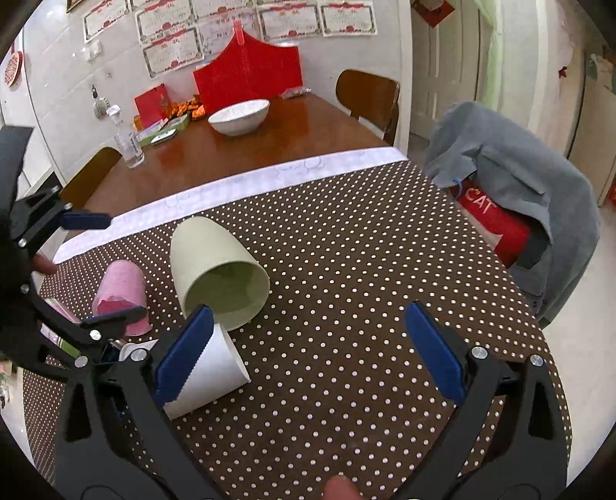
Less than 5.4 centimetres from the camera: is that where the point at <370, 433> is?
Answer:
no
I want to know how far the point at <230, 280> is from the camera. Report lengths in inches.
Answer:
approximately 9.2 inches
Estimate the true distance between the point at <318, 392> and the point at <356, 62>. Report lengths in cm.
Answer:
approximately 130.1 centimetres
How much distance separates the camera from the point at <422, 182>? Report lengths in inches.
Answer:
approximately 12.8 inches
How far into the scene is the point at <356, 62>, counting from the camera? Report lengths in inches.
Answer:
approximately 37.2 inches
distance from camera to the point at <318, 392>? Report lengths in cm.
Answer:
approximately 15.9 centimetres
